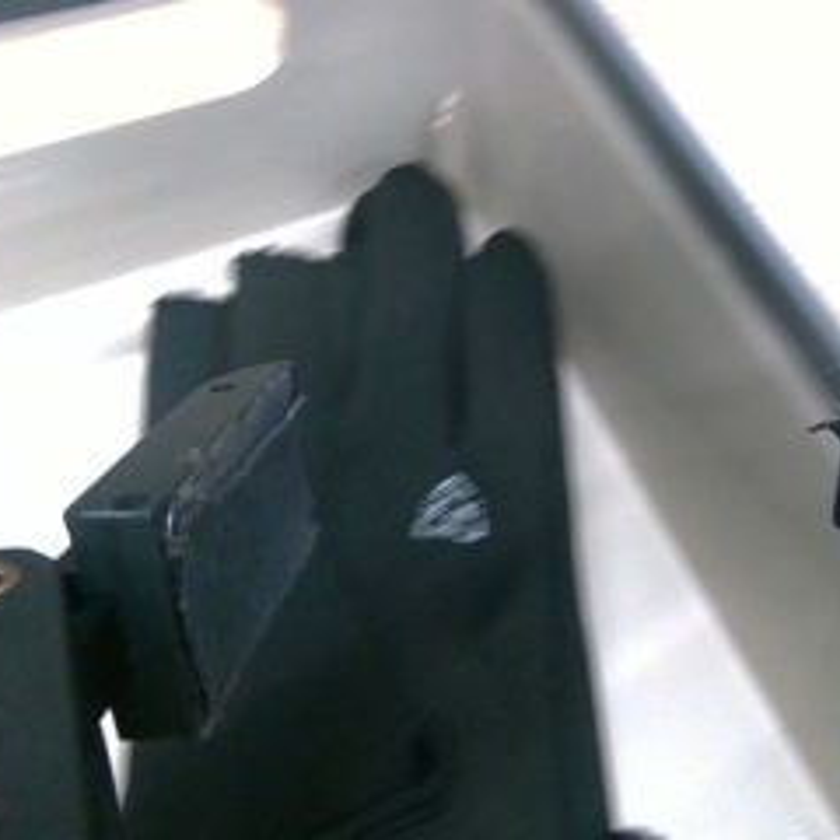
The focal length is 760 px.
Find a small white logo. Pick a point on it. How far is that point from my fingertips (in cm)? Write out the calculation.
Where the fingertips would meet: pixel (586, 470), depth ≈ 11.4 cm
Small white logo: pixel (453, 516), depth ≈ 20.7 cm
Ahead = object depth − fingertip depth = 20.7 − 11.4 = 9.3 cm
Right of the fingertips ≈ -2.8 cm
Down from the fingertips ≈ 1.9 cm
Straight-line distance = √(ahead² + right² + down²) = √(9.3² + (-2.8)² + 1.9²) = 9.9 cm
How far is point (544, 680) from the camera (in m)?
0.19
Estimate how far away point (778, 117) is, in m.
0.28
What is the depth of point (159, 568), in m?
0.07
